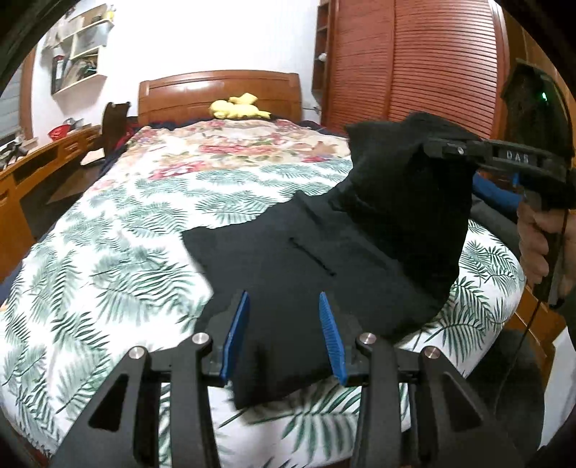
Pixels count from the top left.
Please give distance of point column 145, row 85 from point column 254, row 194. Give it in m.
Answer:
1.802
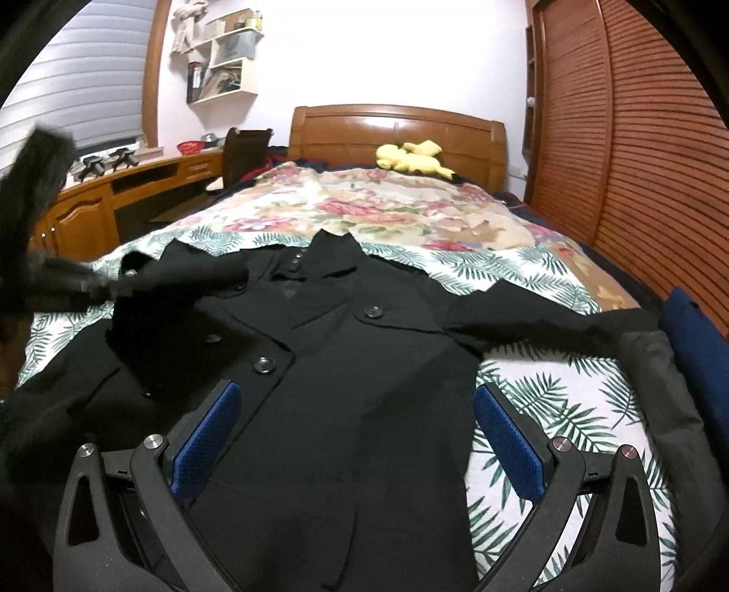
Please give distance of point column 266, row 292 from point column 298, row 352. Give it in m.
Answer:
0.145
